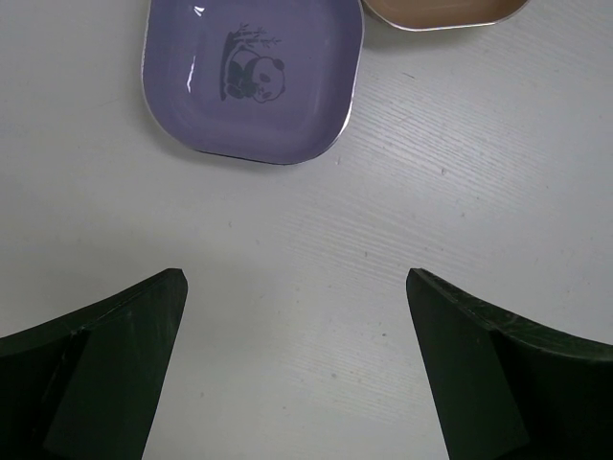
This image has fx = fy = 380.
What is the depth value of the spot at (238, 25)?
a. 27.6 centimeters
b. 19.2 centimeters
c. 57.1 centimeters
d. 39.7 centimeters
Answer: a. 27.6 centimeters
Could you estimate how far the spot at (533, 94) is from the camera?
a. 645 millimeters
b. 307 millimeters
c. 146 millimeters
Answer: b. 307 millimeters
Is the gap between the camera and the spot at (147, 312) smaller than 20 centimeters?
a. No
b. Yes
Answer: b. Yes
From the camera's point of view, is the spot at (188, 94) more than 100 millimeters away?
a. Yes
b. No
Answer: a. Yes
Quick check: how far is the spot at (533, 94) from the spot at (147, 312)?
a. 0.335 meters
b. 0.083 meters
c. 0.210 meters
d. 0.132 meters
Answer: a. 0.335 meters
